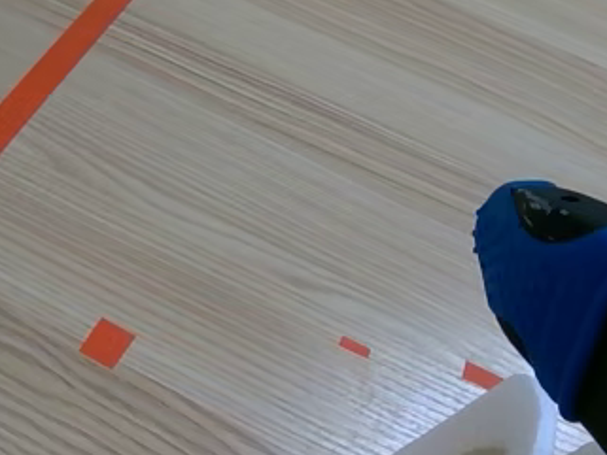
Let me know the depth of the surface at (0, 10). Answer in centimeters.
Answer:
approx. 43.0 cm
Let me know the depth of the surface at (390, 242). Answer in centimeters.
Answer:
approx. 40.8 cm
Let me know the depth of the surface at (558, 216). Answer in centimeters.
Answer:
approx. 10.0 cm
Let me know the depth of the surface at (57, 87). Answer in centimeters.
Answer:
approx. 41.2 cm
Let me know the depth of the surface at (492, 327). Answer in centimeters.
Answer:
approx. 39.6 cm
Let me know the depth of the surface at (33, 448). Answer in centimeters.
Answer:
approx. 32.1 cm
